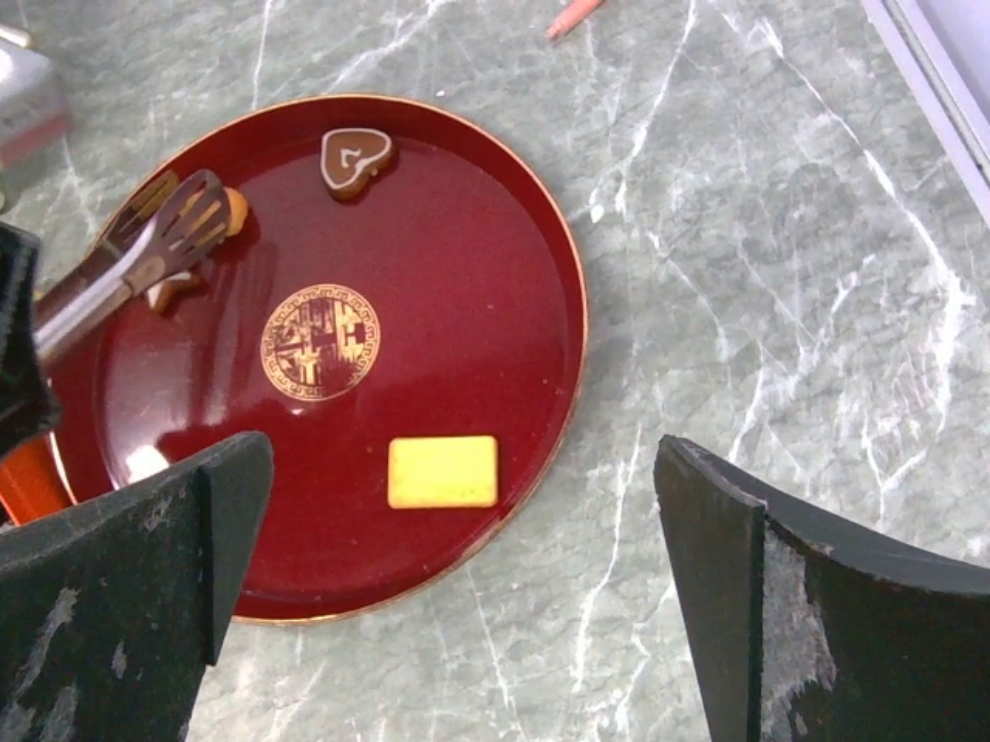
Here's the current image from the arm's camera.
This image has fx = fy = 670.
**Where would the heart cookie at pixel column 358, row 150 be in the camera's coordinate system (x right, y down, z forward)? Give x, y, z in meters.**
(-0.079, -0.132, 0.408)

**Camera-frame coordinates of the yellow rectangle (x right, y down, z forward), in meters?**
(-0.024, 0.051, 0.341)

